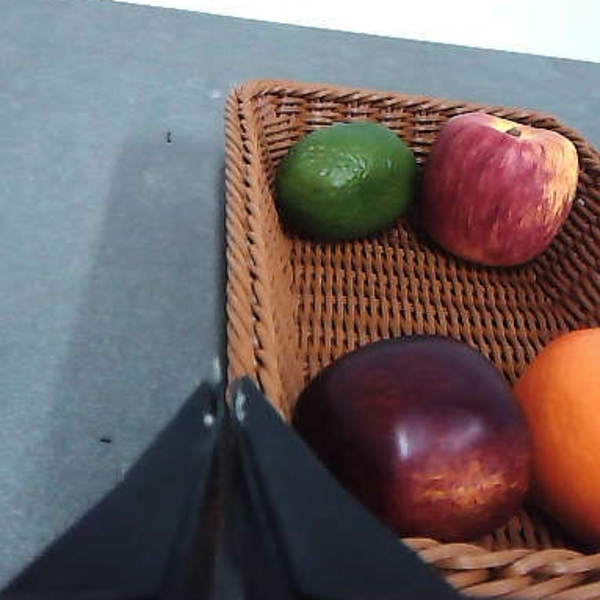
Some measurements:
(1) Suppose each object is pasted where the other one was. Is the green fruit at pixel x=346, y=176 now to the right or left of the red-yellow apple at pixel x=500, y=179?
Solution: Right.
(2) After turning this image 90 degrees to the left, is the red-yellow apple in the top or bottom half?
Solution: Top.
